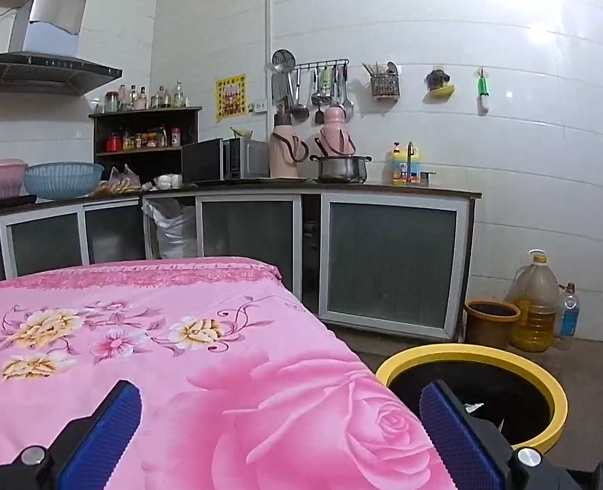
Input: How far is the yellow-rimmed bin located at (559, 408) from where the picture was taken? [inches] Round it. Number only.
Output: 12
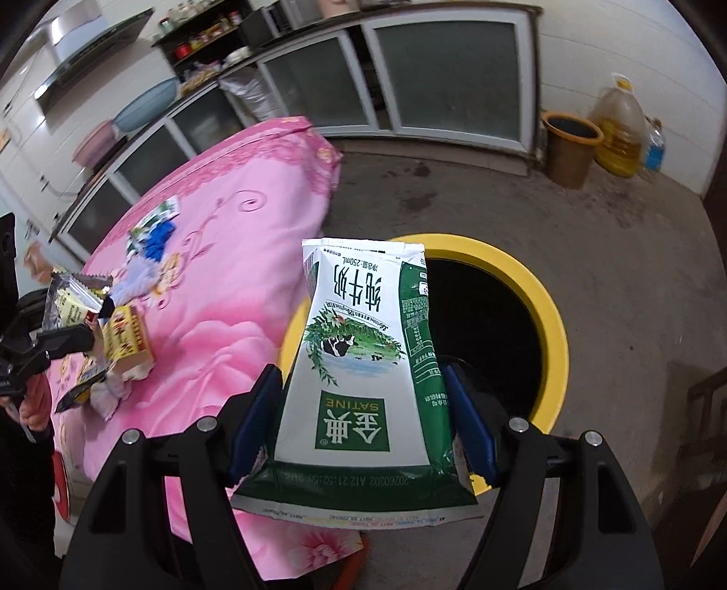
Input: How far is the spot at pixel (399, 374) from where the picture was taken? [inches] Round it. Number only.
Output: 4
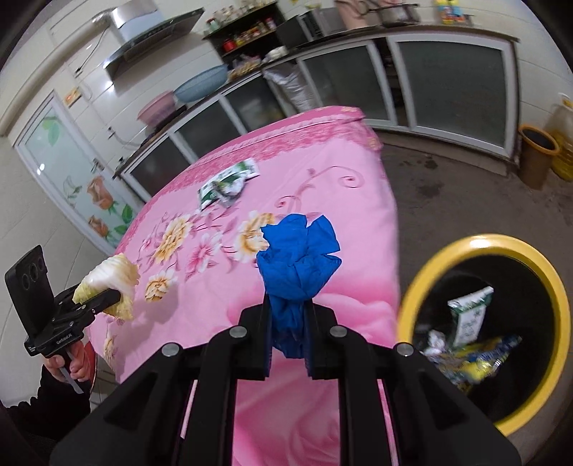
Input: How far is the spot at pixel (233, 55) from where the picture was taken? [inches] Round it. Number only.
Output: 66
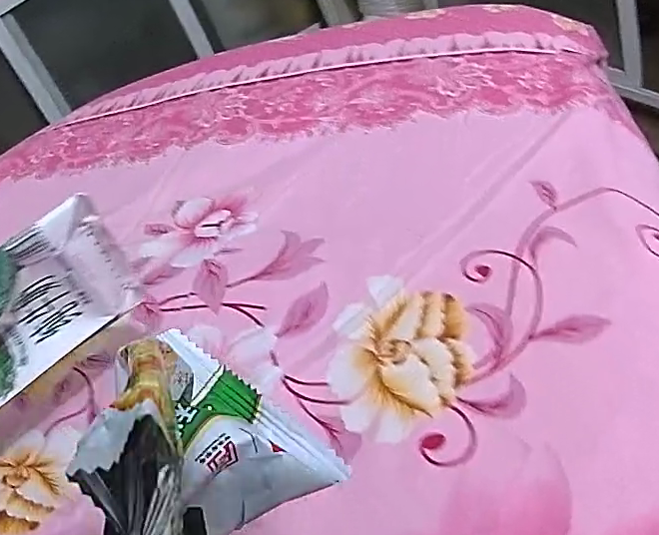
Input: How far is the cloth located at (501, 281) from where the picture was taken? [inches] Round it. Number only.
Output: 13
